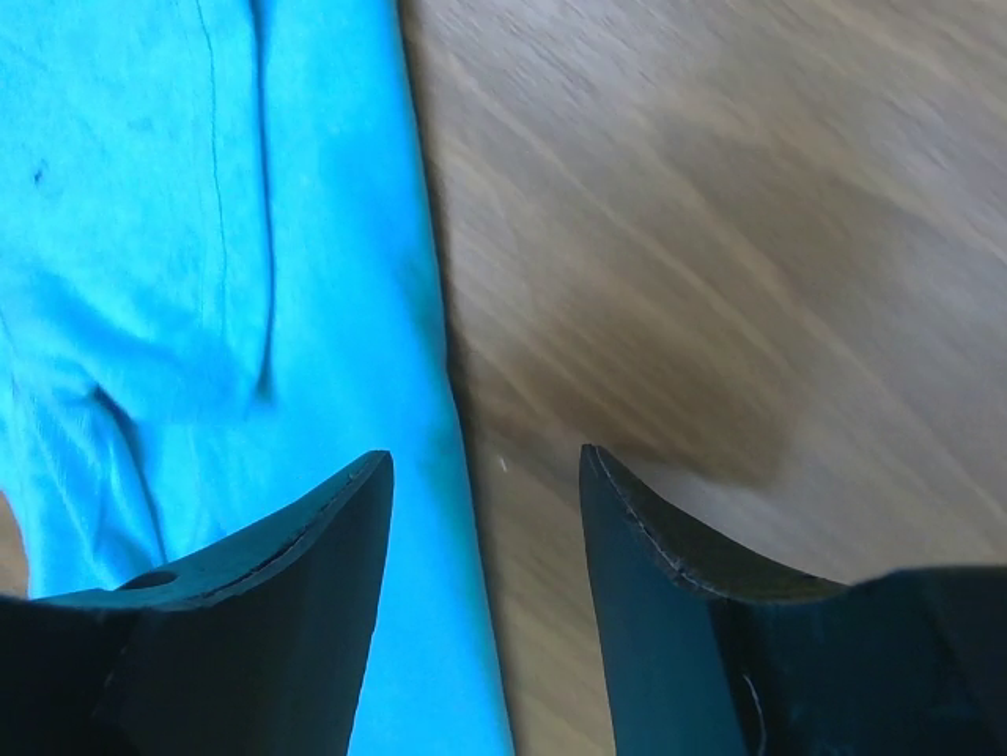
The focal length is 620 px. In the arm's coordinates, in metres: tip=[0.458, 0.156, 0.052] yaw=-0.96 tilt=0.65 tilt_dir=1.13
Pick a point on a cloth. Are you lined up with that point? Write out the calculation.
Cloth: at (222, 311)
Spot straight below the gripper: (512, 433)
Offset right in the image ≈ -0.077 m
Offset up in the image ≈ 0.031 m
Image right, in the arm's axes = (cos(yaw), sin(yaw)) = (cos(-0.96), sin(-0.96)) = (0.574, -0.819)
Image up, in the arm's axes = (-sin(yaw), cos(yaw)) = (0.819, 0.574)
Move = offset right × image right + offset up × image up = -0.077 × (0.574, -0.819) + 0.031 × (0.819, 0.574) = (-0.019, 0.081) m
New position = tip + move = (0.458, 0.156) + (-0.019, 0.081) = (0.439, 0.237) m
Distance to move = √((-0.019)² + 0.081²) = 0.083 m
Lined up (within 0.02 m)? 0.083 ≥ 0.02, so no
